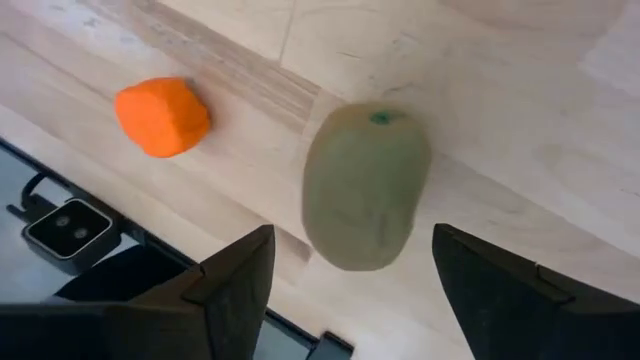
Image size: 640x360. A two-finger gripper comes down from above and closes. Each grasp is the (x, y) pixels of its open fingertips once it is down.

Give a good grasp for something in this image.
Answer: [[304, 155], [450, 196]]

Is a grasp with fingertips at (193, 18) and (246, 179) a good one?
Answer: No

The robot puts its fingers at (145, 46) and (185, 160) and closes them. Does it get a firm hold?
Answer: Yes

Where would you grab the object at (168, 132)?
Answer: [[143, 53], [209, 159]]

